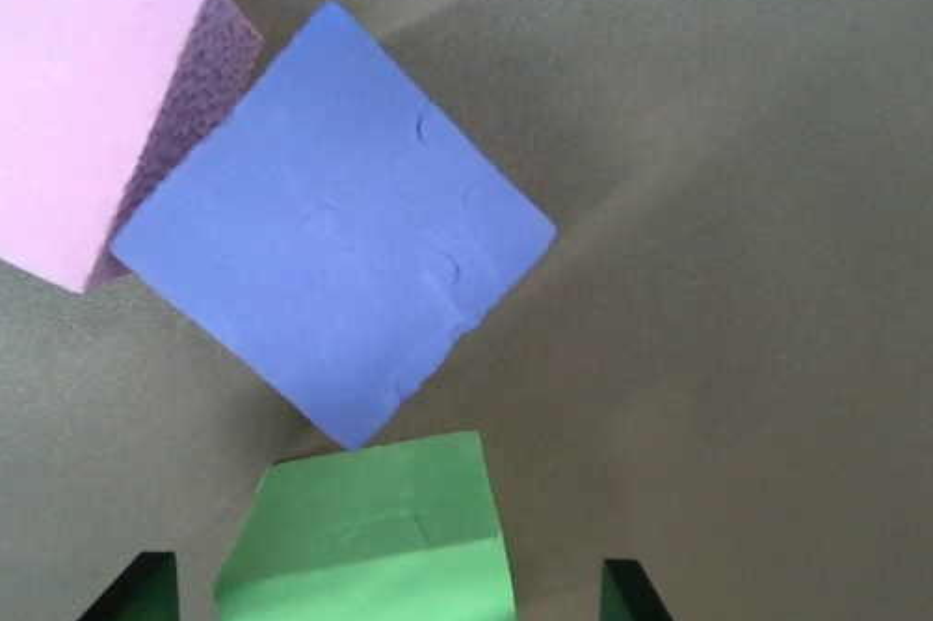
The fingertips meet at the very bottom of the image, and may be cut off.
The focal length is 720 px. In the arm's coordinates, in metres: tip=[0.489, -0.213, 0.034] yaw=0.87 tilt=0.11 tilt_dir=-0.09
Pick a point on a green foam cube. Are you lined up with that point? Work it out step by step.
Green foam cube: pixel (378, 603)
Spot straight below the gripper: (389, 594)
Offset right in the image: about -0.003 m
Offset up in the image: about 0.012 m
Image right, in the arm's axes = (cos(yaw), sin(yaw)) = (cos(0.87), sin(0.87)) = (0.645, 0.764)
Image up, in the arm's axes = (-sin(yaw), cos(yaw)) = (-0.764, 0.645)
Move = offset right * image right + offset up * image up = -0.003 * (0.645, 0.764) + 0.012 * (-0.764, 0.645) = (-0.011, 0.005) m
New position = tip + move = (0.489, -0.213) + (-0.011, 0.005) = (0.478, -0.208) m
Distance to move = sqrt((-0.011)^2 + 0.005^2) = 0.012 m
Lined up (within 0.02 m)? 0.012 < 0.02, so yes
